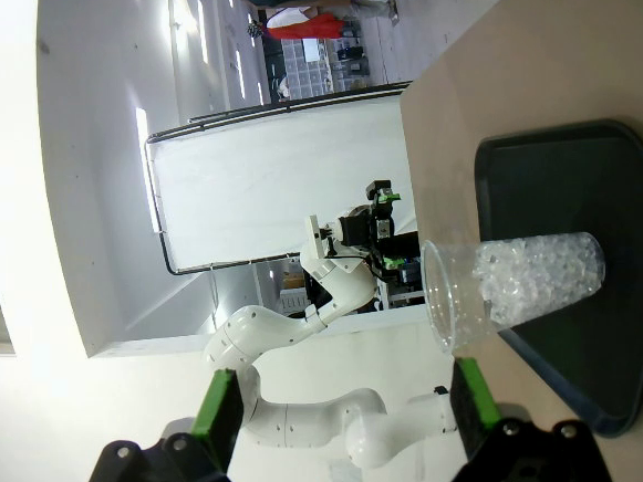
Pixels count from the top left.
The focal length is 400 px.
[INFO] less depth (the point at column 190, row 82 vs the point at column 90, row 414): point at column 90, row 414
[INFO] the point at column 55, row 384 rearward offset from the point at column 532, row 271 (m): 1.76
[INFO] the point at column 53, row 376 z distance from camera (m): 2.03
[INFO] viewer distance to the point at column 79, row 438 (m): 2.08
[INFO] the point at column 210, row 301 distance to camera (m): 4.16
